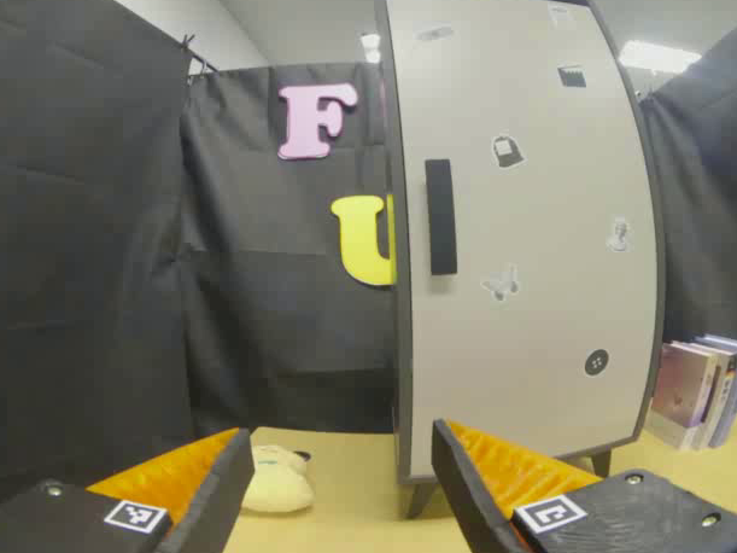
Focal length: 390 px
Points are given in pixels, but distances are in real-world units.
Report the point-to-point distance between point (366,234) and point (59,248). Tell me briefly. Approximately 92.4 cm.
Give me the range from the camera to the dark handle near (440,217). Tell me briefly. 42.2 cm from the camera.
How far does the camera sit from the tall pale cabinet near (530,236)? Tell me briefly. Maybe 44.3 cm.
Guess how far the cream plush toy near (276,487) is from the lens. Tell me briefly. Depth: 57.5 cm.
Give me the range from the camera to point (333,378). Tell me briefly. 119.6 cm or so.
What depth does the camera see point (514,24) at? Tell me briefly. 43.1 cm from the camera.
